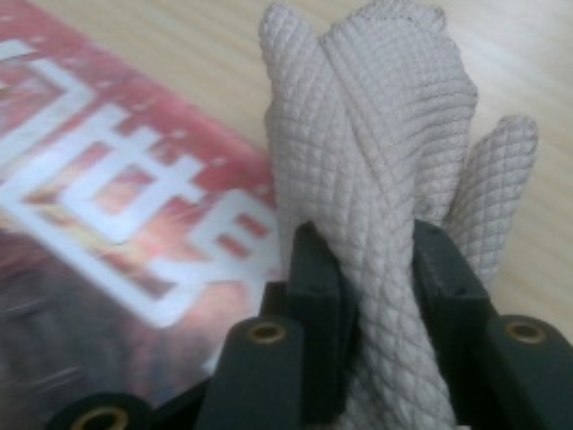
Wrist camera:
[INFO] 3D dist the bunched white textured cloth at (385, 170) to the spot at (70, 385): 0.08 meters.
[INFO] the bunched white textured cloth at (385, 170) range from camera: 0.09 meters.
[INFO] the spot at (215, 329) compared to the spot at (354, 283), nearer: The spot at (354, 283).
